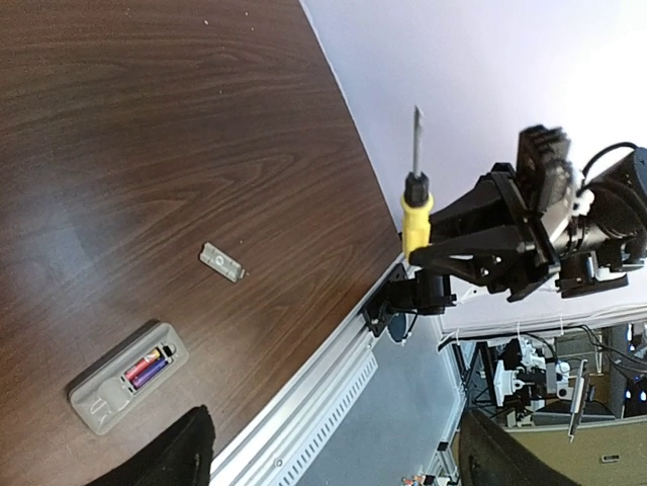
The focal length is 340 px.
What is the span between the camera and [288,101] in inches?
22.03

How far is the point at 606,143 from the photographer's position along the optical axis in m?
0.522

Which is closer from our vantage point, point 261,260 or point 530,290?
point 530,290

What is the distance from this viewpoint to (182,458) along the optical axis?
71 mm

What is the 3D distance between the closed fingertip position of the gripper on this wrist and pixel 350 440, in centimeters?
49.9

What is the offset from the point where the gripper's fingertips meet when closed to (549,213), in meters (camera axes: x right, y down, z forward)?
(0.137, -0.079, 0.094)

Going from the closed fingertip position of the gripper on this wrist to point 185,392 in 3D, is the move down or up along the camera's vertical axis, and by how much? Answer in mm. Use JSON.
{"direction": "down", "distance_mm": 97}

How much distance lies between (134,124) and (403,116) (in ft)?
1.894

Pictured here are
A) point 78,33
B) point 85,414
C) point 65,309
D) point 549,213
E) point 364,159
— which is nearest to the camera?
point 549,213

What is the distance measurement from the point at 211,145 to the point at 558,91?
65.6 centimetres

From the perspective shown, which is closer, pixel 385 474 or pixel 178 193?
pixel 178 193

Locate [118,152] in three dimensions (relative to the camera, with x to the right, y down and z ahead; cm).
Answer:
(-23.2, -10.9, 30.9)

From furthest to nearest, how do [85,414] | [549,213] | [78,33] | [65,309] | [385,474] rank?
[385,474] > [78,33] > [65,309] > [85,414] > [549,213]

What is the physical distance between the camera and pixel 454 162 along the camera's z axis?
711 millimetres

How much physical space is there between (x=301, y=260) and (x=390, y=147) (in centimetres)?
40.8

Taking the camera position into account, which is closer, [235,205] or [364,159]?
[235,205]

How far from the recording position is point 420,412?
726mm

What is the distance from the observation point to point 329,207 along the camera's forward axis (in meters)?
0.594

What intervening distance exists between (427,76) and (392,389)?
2.189 feet

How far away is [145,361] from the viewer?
28.1 cm

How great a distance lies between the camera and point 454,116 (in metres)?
0.669

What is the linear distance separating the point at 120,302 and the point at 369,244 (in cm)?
48.6

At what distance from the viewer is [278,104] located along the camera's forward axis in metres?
0.535

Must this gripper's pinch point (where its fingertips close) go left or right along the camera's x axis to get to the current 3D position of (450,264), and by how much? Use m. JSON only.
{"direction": "right", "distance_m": 0.086}

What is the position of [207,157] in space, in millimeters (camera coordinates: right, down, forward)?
(-161, -123, 407)

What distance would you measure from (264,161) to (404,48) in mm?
445

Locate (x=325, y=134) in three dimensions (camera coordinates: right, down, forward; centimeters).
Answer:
(-1.5, -22.8, 62.9)
